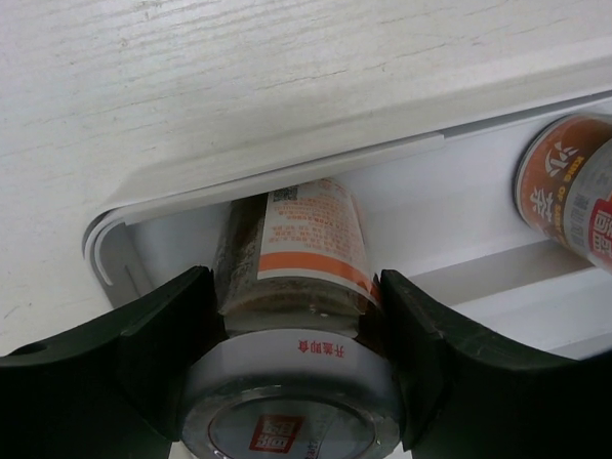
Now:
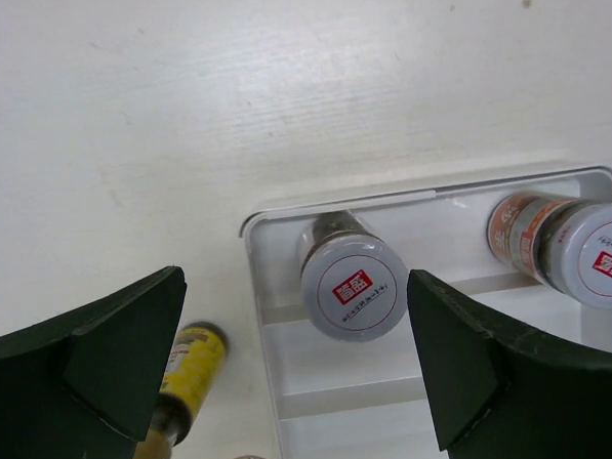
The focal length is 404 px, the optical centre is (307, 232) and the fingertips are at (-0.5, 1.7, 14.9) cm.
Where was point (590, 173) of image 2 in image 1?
out of view
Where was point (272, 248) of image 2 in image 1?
[165, 252]
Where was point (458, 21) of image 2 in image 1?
out of view
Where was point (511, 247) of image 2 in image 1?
[566, 220]
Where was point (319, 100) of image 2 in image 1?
out of view
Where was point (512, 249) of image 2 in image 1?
[568, 224]
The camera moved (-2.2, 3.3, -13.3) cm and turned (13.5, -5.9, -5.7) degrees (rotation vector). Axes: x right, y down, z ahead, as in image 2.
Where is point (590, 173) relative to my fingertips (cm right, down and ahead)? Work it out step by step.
In image 1: out of view, so can't triangulate
Depth ≈ 27.9 cm
Right of the camera ≈ 19.8 cm
Down from the camera ≈ -4.1 cm
From the fingertips = (right, down, depth) - fingertips = (19.8, -4.1, 27.9) - (-0.5, 1.7, 14.9) = (20.3, -5.8, 13.0) cm
Between the fingers? no
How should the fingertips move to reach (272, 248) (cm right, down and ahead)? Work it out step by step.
In image 1: (165, 252)
Lens distortion: small
Corrected for the turn = (165, 252) rotated by (-13.5, 5.9, 5.7) degrees = (200, 336)
Parallax in y = 336 - 248 = 88 px
Pixels from centre = 336 - 232 = 104 px
Depth = (focal length * move down - pixels from centre * move ahead) / parallax = (404 * 3.3 - 104 * (-13.3)) / 88 = (1333.2 - (-1383.2)) / 88 = 2716.4 / 88 = 30.9 cm
Right of the camera = (x - centre x) * depth / focal length = (272 - 307) * 30.9 / 404 = -2.7 cm
Down from the camera = (y - centre y) * depth / focal length = (248 - 232) * 30.9 / 404 = 1.2 cm
From the fingertips = (right, down, depth) - fingertips = (-2.7, 1.2, 30.9) - (-0.5, 1.7, 14.9) = (-2.2, -0.5, 16.0) cm
Between the fingers? no
